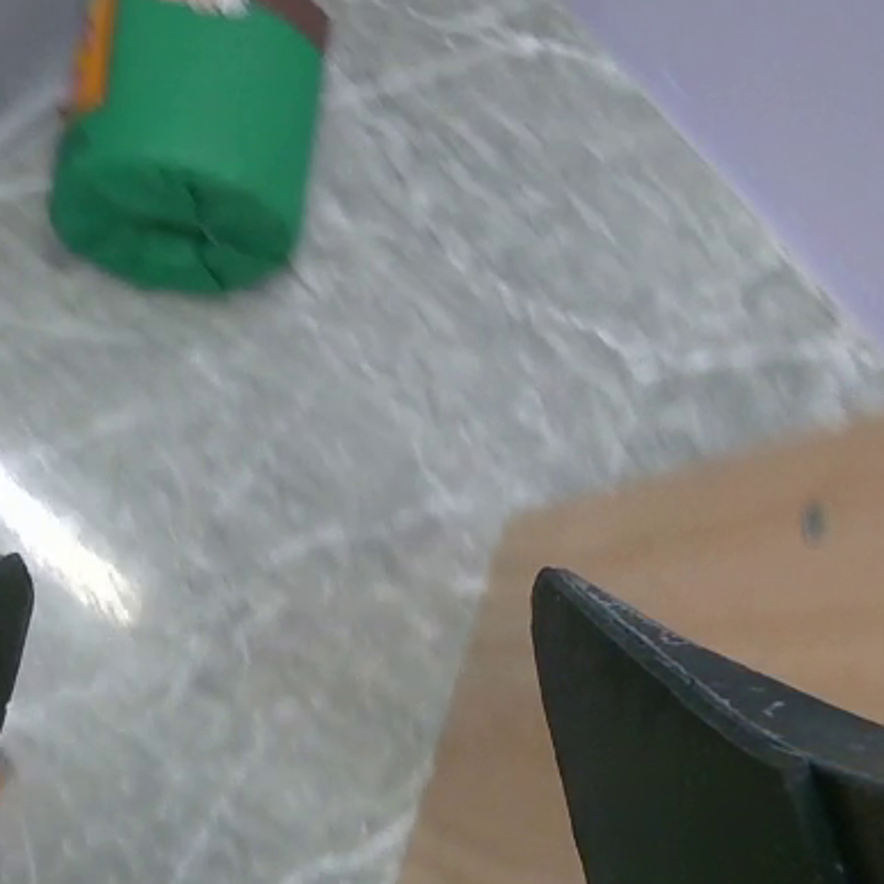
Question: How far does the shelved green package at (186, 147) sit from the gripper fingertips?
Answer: Approximately 25.5 cm

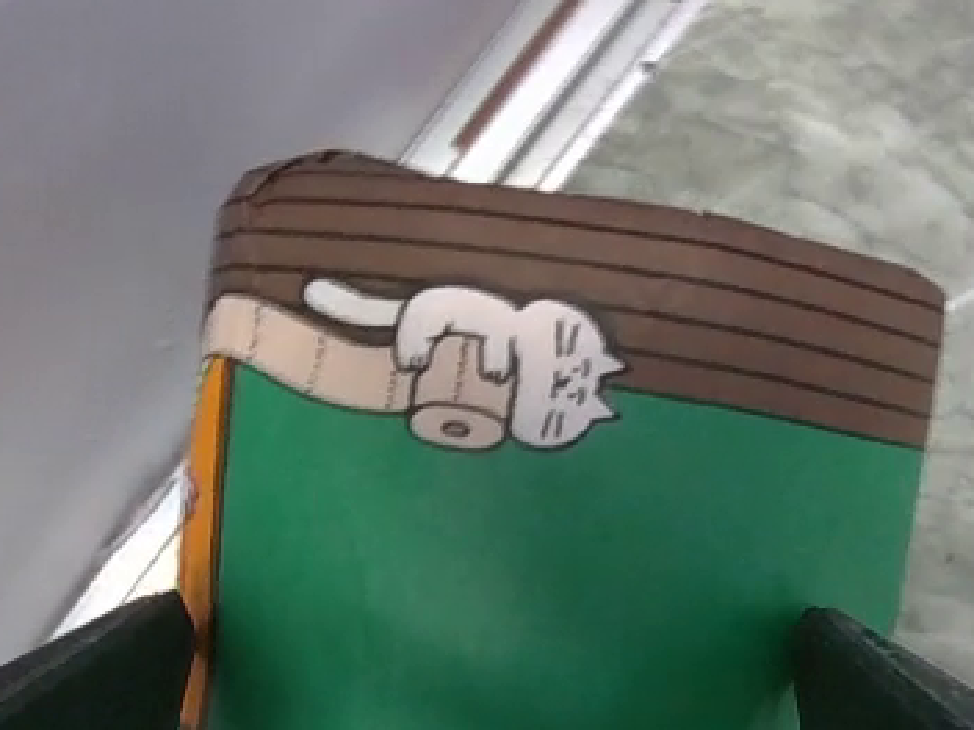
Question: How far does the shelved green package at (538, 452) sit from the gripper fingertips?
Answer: Approximately 3.3 cm

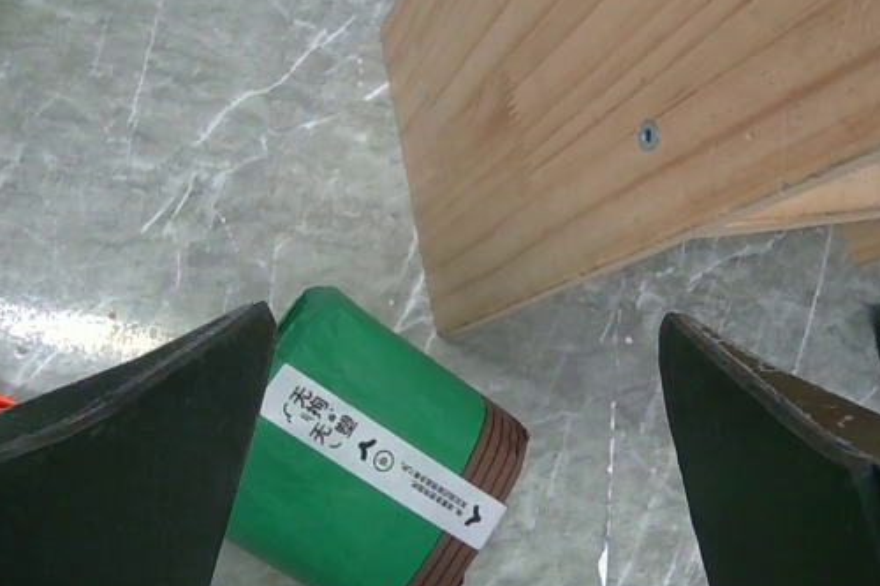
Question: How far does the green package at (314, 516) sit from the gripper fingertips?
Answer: Approximately 14.3 cm

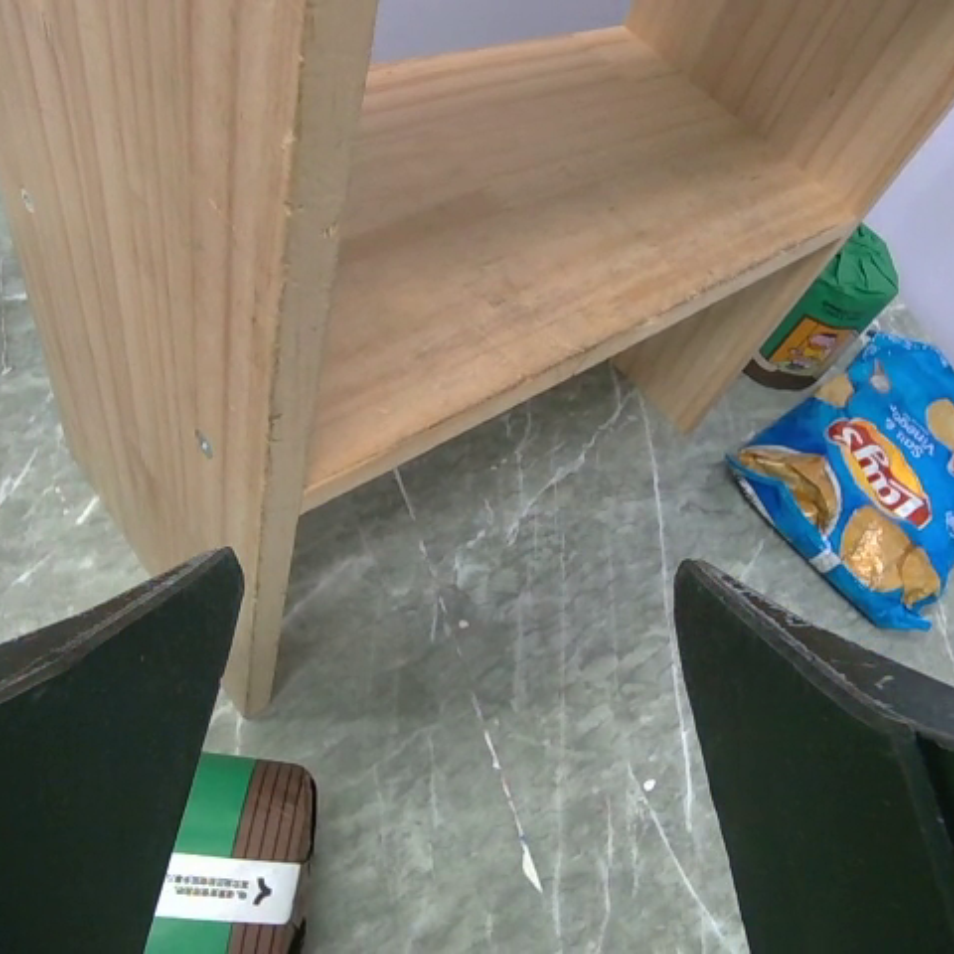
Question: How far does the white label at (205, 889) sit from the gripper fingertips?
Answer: Approximately 19.5 cm

